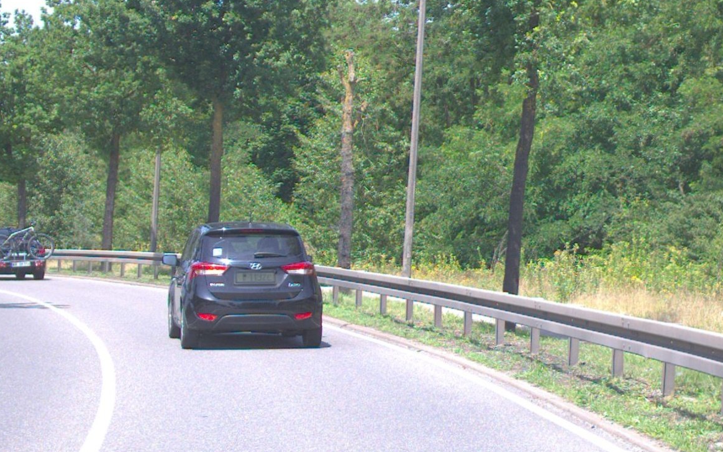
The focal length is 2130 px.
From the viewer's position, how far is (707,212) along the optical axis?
5226cm

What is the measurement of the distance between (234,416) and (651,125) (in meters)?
40.4

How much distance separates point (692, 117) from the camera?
55.9 m

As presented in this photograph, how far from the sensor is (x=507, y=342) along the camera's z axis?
26689mm

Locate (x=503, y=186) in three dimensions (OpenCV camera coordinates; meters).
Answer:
(3.84, -1.05, 57.49)

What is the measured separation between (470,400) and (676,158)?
123 ft

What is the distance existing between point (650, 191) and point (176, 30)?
14.6 metres

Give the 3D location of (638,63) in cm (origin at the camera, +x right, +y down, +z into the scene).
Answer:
(754, -439, 5785)

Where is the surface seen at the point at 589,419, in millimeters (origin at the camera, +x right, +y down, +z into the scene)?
(1830, 1547, 17044)

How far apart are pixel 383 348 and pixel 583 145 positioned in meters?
31.9

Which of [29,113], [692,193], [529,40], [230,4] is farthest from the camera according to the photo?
[29,113]

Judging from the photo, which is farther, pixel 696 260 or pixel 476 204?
pixel 476 204

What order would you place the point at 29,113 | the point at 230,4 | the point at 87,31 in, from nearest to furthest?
the point at 230,4 < the point at 87,31 < the point at 29,113

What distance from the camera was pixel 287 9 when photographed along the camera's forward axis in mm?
50232

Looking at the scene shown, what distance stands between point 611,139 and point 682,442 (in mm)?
44350

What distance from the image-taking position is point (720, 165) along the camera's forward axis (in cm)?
5563

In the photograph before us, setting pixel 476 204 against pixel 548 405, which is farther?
pixel 476 204

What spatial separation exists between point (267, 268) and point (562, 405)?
7967 mm

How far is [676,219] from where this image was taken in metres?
54.4

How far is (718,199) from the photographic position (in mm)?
52272

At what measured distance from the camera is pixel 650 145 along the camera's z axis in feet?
185

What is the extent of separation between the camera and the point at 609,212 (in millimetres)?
57740

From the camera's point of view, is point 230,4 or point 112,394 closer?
point 112,394
